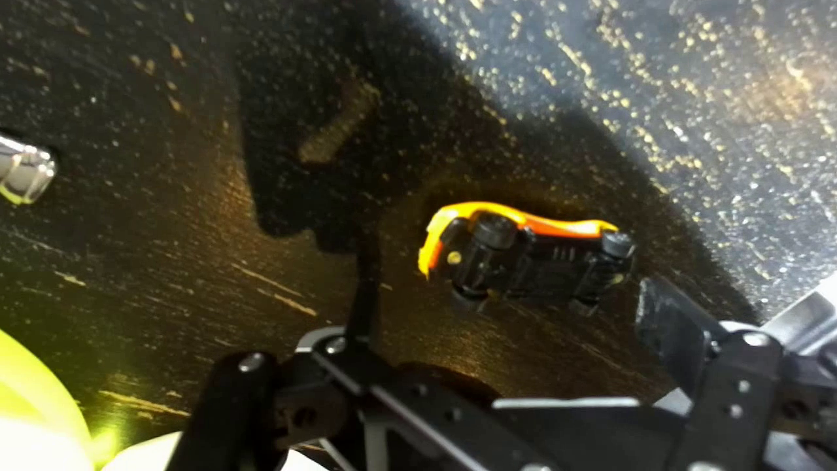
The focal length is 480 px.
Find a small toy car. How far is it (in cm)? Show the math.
Location: (510, 254)
Endpoints: (518, 300), (532, 215)
Apparent size = √((532 - 518)² + (300 - 215)²) = 86 px
Real size ≈ 2.8 cm
Distance from the camera = focal length · real size / apparent size = 480 · 2.8 / 86 = 15.6 cm
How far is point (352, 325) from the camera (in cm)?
16.9
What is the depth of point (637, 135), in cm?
15.0
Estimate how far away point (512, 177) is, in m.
0.151
